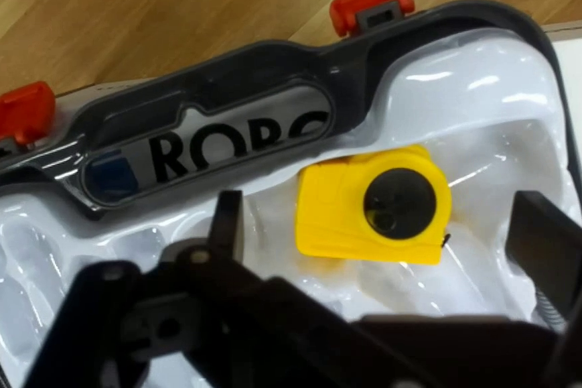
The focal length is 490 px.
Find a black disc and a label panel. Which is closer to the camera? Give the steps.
Black disc: at (374, 206), depth ≈ 20.9 cm
Label panel: at (219, 143), depth ≈ 24.5 cm
Comparison: 20.9 < 24.5
Closer to the camera: black disc
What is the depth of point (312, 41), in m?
0.34
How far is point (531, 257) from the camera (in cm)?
14.6
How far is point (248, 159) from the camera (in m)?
0.21
